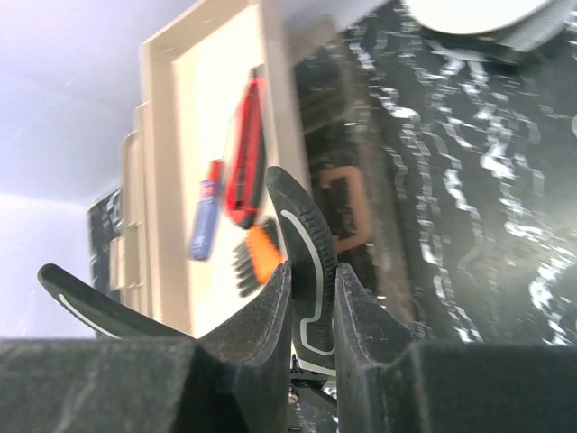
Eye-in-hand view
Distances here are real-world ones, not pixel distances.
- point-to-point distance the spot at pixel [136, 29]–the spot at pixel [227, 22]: 16.4 cm
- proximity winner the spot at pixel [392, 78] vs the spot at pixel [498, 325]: The spot at pixel [498, 325]
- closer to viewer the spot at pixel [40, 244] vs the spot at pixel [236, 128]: The spot at pixel [236, 128]
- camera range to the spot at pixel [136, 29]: 53.4 cm
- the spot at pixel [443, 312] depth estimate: 44.0 cm
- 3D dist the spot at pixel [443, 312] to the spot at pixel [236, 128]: 30.9 cm
